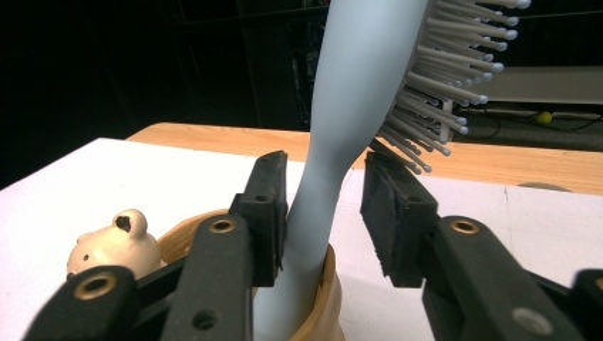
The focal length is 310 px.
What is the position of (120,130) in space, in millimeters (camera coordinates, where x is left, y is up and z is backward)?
(681, 151, -1158)

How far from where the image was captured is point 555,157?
285 mm

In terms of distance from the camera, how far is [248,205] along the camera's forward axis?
0.231 feet

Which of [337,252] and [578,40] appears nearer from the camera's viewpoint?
[337,252]

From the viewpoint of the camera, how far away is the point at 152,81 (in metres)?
1.242

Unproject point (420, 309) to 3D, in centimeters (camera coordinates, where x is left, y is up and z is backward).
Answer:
(-6.4, -7.4, -16.4)

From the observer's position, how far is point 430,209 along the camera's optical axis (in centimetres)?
7.0

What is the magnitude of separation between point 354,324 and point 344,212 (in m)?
0.090

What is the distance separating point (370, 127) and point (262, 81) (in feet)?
4.993

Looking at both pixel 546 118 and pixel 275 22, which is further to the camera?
pixel 546 118

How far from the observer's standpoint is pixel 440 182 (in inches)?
9.91

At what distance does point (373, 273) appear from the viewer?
18.8 centimetres

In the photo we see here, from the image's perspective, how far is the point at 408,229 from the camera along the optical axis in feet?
0.234

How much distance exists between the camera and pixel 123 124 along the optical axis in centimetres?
116.6

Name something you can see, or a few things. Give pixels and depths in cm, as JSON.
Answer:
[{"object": "handle", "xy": [322, 192], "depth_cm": 8.5}]

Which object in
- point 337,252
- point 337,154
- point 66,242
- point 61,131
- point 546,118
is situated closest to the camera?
point 337,154

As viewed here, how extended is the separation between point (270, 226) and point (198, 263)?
19mm

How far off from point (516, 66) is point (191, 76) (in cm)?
136.1
